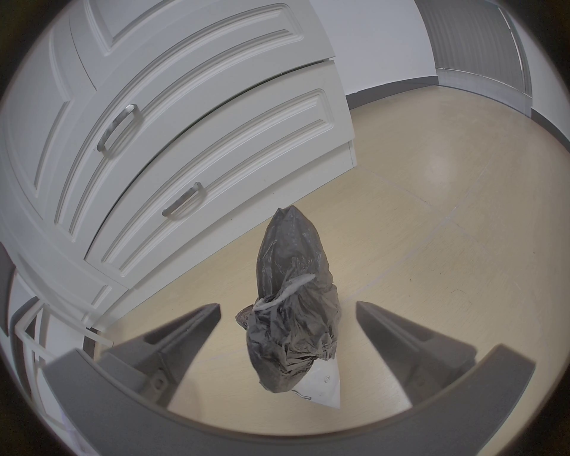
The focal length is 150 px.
I want to know how far the spot at [181, 229] is from the camera. -> about 31.3 centimeters
For my depth test, please say which of the spot at [302, 157] and the spot at [409, 138] is the farther object. -> the spot at [409, 138]
What's the depth of the spot at [158, 268] in this frame? -> about 35.6 centimeters
Please verify whether the lens is less than 10 centimeters from the spot at [233, 194]. Reply YES or NO. -> NO
